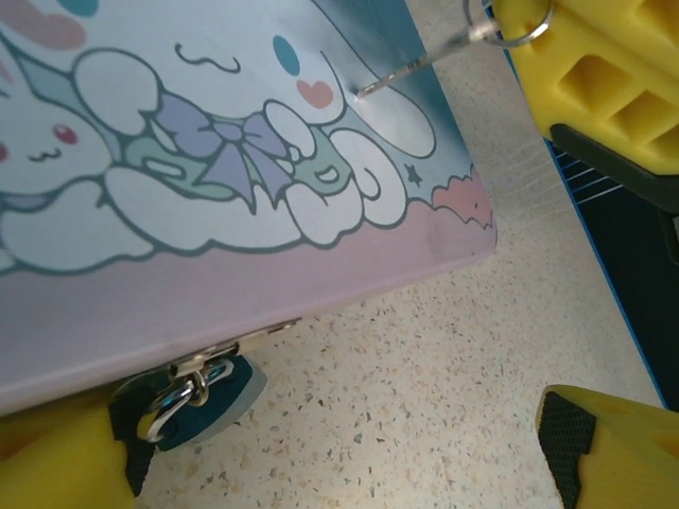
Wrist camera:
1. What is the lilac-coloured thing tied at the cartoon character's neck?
A bow.
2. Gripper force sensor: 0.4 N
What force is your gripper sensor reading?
My gripper force sensor reads 0.4 N.
3. Quick one: depth of the grainy desk at pixel 424,404? Measure in centimetres.
18 cm.
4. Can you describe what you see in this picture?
A pastel case with white cartoon characters on it sits on a speckled surface, with a lock hanging from its front, a thin metal piece on a ring above it, and yellow gripper parts around the edges.
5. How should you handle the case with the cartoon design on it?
Gently, without scratching or denting it.
